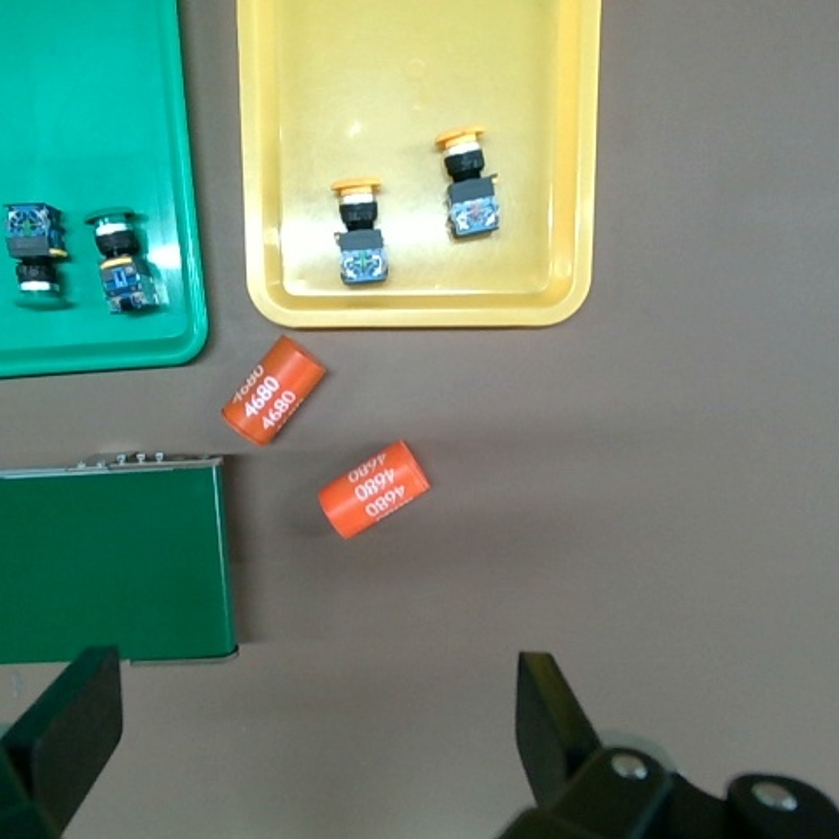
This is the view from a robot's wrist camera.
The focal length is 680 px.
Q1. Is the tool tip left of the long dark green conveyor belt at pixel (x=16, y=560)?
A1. No.

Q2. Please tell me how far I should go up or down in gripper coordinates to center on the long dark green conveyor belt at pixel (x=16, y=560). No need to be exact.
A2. Move 0.08 meters down.

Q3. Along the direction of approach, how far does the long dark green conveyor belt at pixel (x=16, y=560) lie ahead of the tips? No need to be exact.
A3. I'd say 0.34 meters.

